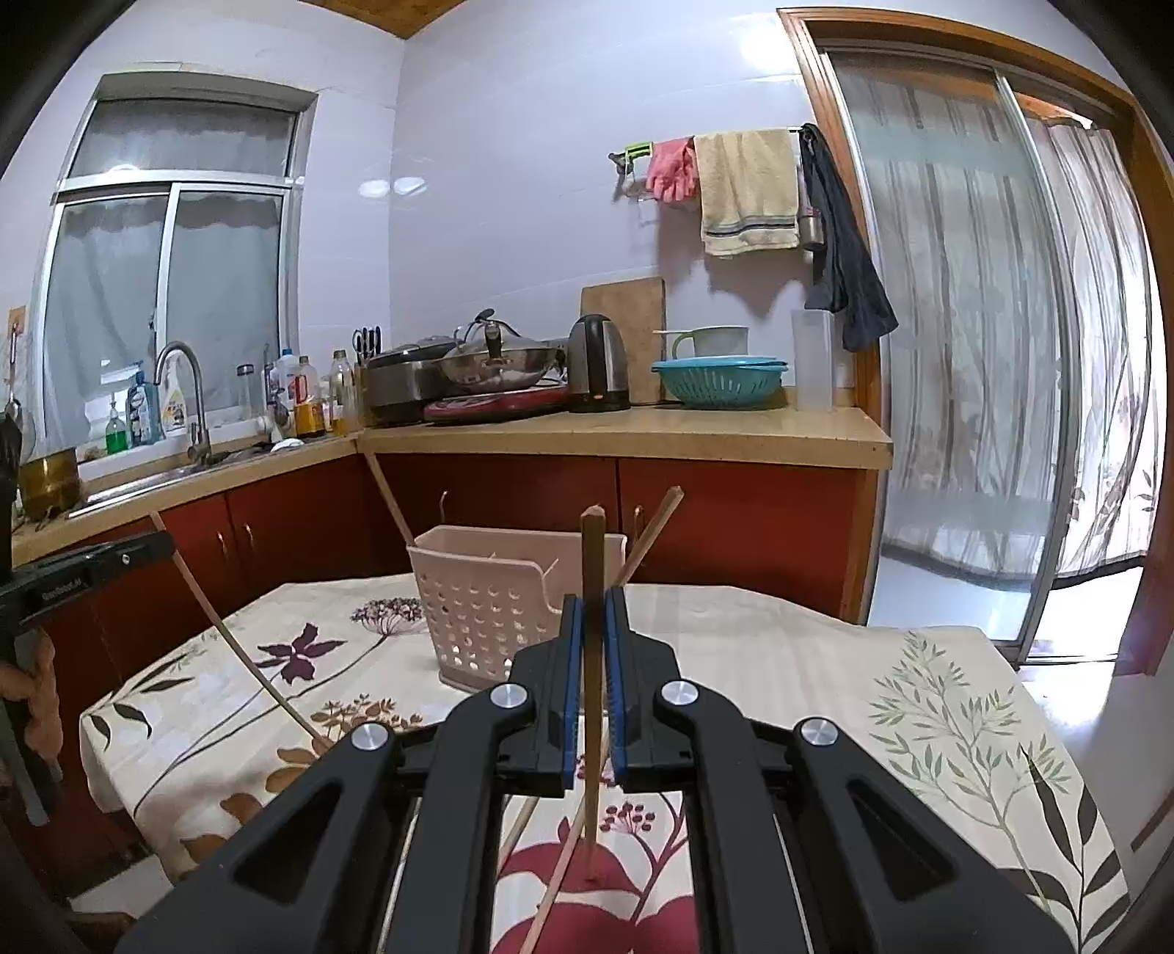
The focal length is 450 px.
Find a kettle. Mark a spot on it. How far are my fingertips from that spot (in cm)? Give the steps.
Where the fingertips would meet: pixel (594, 619), depth: about 12.9 cm
Kettle: pixel (596, 362), depth: about 98.1 cm
Ahead = object depth - fingertip depth = 98.1 - 12.9 = 85.2 cm
Right of the fingertips: about 1.2 cm
Down from the fingertips: about -33.2 cm
Distance = sqrt(ahead^2 + right^2 + down^2) = sqrt(85.2^2 + 1.2^2 + (-33.2)^2) = 91.4 cm
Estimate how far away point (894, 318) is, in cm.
82.8
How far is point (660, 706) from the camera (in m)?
0.07
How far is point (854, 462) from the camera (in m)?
0.51
